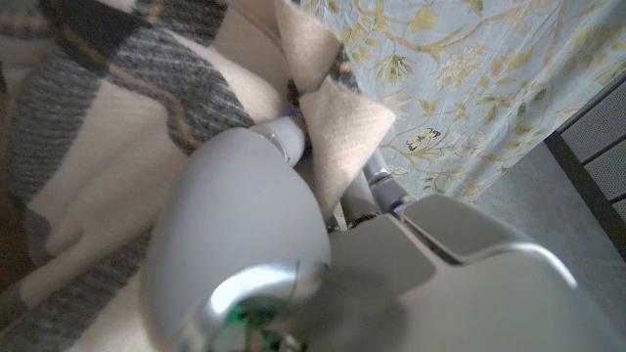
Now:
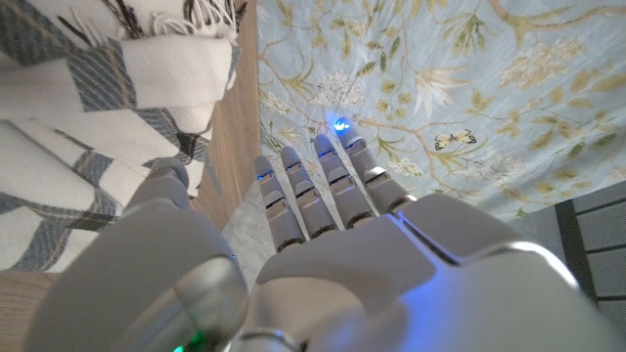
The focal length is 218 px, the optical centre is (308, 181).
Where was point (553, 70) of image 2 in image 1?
[472, 68]
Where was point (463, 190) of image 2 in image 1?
[448, 171]
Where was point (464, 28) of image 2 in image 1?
[391, 65]
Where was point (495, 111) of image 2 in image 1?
[444, 108]
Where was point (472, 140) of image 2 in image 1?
[437, 133]
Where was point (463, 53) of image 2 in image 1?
[398, 80]
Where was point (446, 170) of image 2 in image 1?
[427, 162]
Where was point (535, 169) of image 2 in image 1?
[498, 135]
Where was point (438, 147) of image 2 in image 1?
[412, 148]
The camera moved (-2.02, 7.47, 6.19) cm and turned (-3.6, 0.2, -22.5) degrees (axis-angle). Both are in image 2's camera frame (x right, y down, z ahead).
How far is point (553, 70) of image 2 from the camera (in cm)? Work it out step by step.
Match in image 1: (472, 68)
Lens distortion: small, but non-square pixels can throw off triangulation
Depth by eye ~ 35.5 cm
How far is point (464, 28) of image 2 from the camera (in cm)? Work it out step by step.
Match in image 1: (391, 65)
Lens distortion: small, but non-square pixels can throw off triangulation
Depth by eye ~ 36.1 cm
